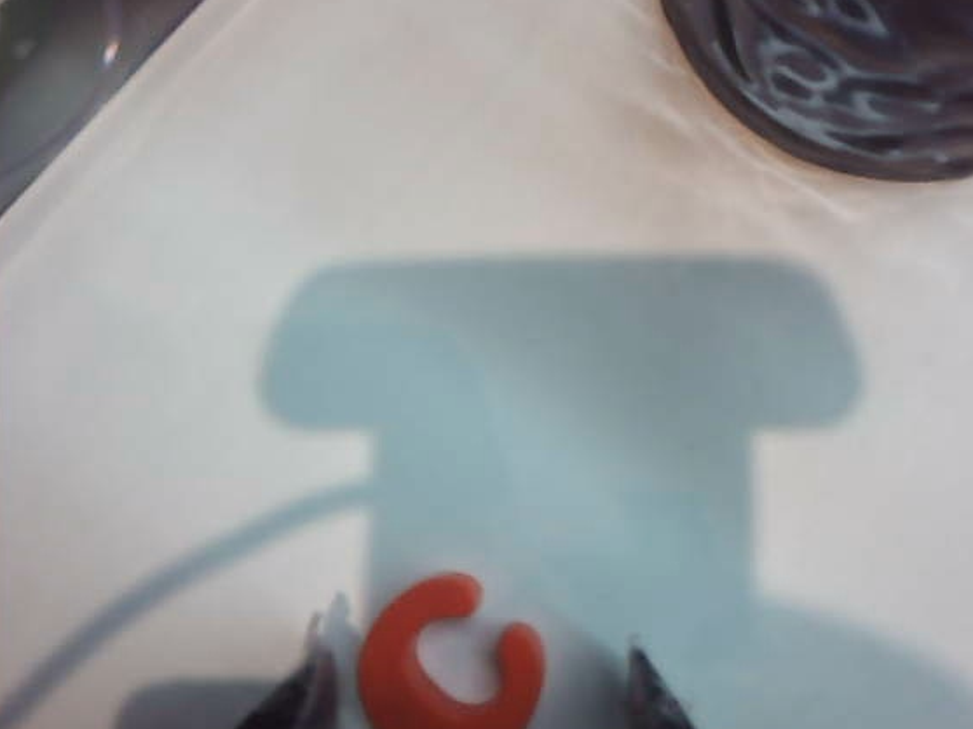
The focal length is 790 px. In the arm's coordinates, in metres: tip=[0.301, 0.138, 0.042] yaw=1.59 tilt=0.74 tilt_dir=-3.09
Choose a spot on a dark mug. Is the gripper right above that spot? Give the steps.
Dark mug: at (902, 56)
Where the gripper would land: (489, 640)
Offset right in the picture ≈ 0.045 m
Offset up in the picture ≈ 0.066 m
Picture right, in the arm's axes = (cos(yaw), sin(yaw)) = (cos(1.59), sin(1.59)) = (-0.019, 1.000)
Picture up, in the arm's axes = (-sin(yaw), cos(yaw)) = (-1.000, -0.019)
Move = offset right × picture right + offset up × picture up = 0.045 × (-0.019, 1.000) + 0.066 × (-1.000, -0.019) = (-0.067, 0.044) m
Target = tip + move = (0.301, 0.138) + (-0.067, 0.044) = (0.234, 0.182) m
Distance to move = √((-0.067)² + 0.044²) = 0.080 m
Lined up (within 0.02 m)? 0.080 ≥ 0.02, so no
